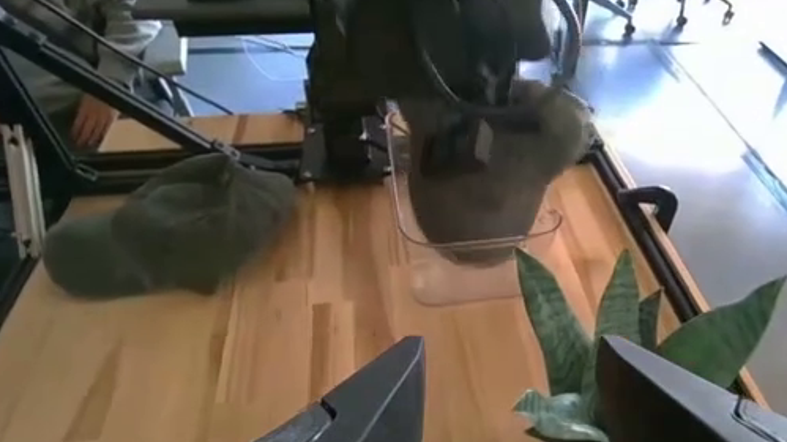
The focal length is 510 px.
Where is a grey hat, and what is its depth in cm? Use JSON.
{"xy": [190, 226], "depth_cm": 55.7}
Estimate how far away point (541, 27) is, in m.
0.319
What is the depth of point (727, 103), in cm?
275.4
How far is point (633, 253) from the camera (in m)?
0.658
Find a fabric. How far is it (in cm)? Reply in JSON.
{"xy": [95, 7], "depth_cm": 130.0}
